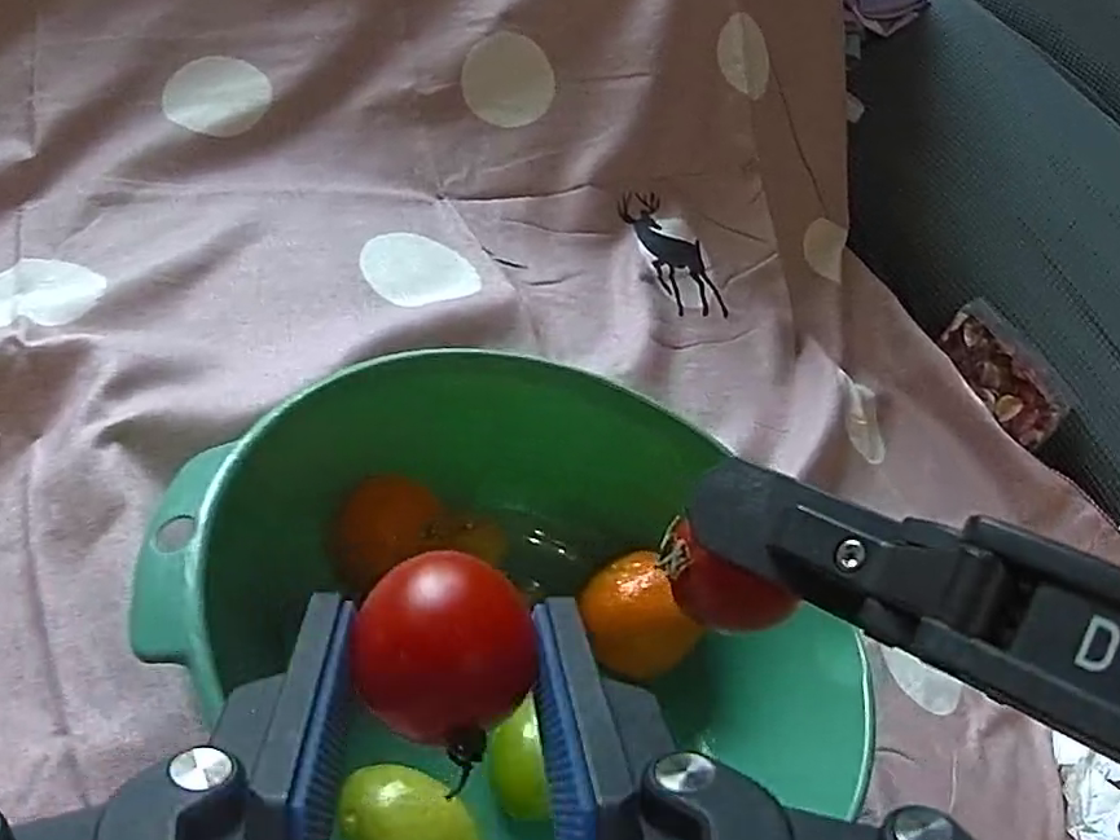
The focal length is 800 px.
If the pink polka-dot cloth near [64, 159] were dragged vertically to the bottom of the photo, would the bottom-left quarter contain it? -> yes
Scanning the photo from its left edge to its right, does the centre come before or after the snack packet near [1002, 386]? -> before
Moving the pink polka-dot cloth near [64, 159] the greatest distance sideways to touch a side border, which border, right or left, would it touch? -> right
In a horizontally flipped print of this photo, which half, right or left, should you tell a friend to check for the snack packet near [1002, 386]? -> left
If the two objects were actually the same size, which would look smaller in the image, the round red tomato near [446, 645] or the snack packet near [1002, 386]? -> the snack packet
